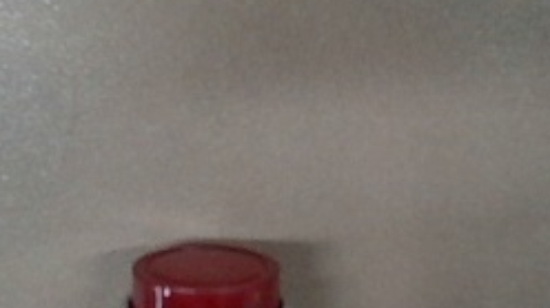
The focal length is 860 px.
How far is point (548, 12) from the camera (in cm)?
13.9
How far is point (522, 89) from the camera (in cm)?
14.2
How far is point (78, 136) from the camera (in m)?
0.146
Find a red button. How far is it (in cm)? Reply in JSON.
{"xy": [202, 286], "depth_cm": 12.6}
